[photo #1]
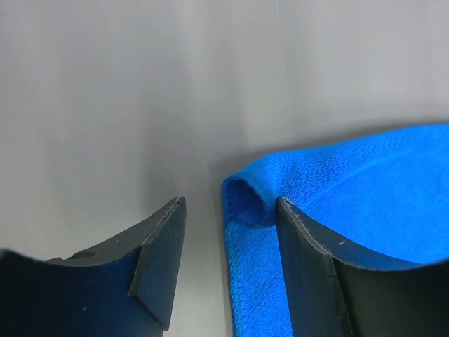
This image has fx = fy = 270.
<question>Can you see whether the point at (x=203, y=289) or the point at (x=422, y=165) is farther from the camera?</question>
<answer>the point at (x=422, y=165)</answer>
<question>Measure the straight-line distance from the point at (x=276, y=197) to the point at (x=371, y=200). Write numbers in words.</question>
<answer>eight centimetres</answer>
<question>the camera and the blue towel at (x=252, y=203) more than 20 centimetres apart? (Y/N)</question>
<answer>N</answer>
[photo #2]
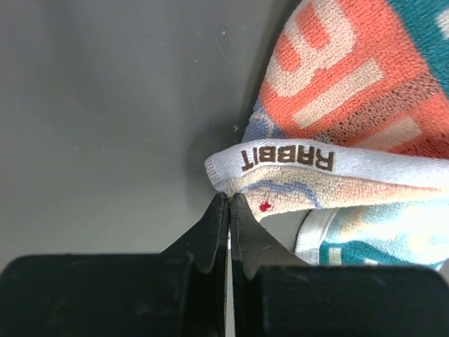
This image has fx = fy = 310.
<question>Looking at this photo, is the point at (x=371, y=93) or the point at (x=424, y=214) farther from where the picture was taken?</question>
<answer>the point at (x=424, y=214)</answer>
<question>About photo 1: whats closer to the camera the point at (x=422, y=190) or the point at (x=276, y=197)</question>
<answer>the point at (x=276, y=197)</answer>
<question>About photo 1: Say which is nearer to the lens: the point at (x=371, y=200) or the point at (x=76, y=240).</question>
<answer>the point at (x=76, y=240)</answer>
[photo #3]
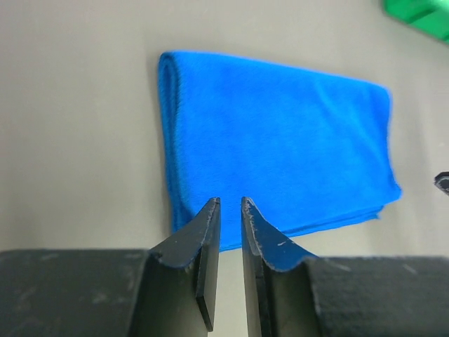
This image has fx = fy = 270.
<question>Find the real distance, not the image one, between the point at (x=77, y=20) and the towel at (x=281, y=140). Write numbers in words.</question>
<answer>nineteen centimetres</answer>
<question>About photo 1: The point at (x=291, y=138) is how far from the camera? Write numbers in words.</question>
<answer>seventeen centimetres</answer>
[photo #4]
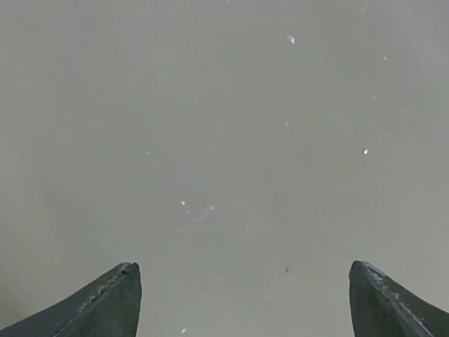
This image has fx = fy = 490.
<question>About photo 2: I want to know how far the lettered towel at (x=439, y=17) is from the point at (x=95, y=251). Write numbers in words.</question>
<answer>nineteen centimetres</answer>
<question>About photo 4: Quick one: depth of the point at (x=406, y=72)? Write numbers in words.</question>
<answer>forty centimetres</answer>
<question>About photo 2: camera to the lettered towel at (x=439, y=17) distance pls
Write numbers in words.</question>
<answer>eleven centimetres</answer>
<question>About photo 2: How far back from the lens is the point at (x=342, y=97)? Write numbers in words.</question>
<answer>thirteen centimetres</answer>
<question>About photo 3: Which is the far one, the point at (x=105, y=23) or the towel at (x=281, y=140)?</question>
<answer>the towel at (x=281, y=140)</answer>
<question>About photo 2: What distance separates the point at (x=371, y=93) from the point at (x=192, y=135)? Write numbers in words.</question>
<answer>eight centimetres</answer>
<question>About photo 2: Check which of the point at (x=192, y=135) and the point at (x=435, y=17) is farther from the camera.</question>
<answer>the point at (x=192, y=135)</answer>
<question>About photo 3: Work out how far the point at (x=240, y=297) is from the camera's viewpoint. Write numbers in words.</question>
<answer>twenty-five centimetres</answer>
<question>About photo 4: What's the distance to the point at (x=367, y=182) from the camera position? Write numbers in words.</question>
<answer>thirty-eight centimetres</answer>
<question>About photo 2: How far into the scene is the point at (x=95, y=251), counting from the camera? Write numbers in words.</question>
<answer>seventeen centimetres</answer>
